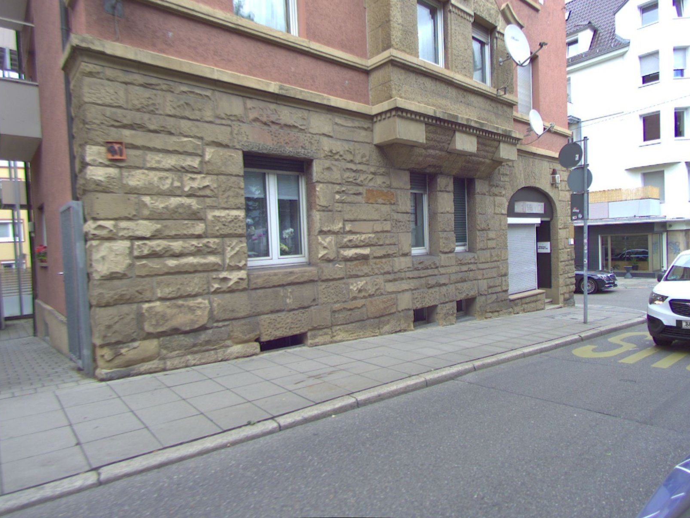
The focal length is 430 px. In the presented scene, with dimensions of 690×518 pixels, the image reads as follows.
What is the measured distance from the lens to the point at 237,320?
6.21m

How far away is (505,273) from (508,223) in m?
1.27

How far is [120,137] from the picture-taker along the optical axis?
5.23 metres

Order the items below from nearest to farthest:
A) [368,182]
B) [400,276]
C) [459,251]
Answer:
[368,182] → [400,276] → [459,251]

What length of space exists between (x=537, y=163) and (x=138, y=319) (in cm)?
1117

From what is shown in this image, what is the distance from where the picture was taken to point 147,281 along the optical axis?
17.8 feet

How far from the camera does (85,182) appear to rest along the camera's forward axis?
5033 mm

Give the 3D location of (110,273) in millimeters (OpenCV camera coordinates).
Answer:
(-2810, 173, 5128)

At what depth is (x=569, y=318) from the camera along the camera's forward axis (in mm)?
10436

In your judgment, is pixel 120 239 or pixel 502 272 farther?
pixel 502 272

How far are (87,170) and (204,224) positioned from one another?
59.7 inches

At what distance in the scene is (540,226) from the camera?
45.0 ft

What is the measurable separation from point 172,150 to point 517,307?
9429mm

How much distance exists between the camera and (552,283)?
44.5 ft

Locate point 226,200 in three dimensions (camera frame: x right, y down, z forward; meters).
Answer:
(-1.69, -0.79, 6.08)

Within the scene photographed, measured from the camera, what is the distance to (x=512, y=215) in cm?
1150

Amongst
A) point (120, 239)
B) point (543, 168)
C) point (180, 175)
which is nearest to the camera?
point (120, 239)

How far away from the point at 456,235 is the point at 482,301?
1.88 m

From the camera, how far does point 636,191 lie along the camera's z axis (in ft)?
77.3

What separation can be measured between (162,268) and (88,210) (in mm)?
1072

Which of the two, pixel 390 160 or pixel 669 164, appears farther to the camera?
pixel 669 164

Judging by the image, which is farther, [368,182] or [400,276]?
[400,276]

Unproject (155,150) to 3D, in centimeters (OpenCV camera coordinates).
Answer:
(-242, -133, 545)
